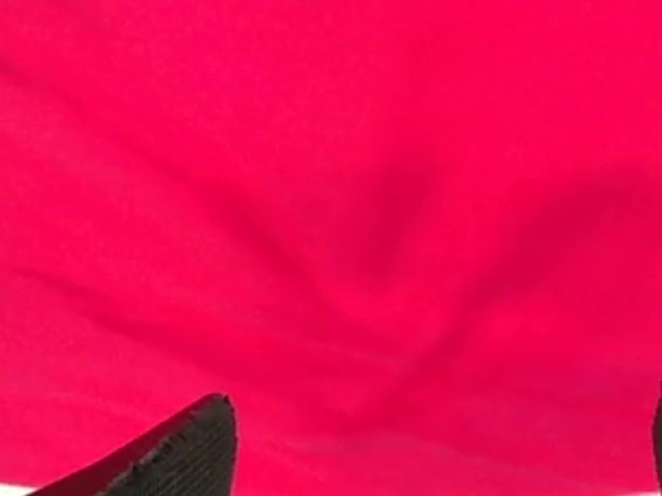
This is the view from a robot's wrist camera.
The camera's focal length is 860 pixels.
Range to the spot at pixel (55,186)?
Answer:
Roughly 280 millimeters.
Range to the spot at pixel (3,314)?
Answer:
Roughly 290 millimeters.
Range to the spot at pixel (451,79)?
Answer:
Roughly 244 millimeters.
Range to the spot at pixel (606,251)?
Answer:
Roughly 241 millimeters.
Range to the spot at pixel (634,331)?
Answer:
Roughly 243 millimeters.
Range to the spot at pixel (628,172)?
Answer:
Roughly 236 millimeters.
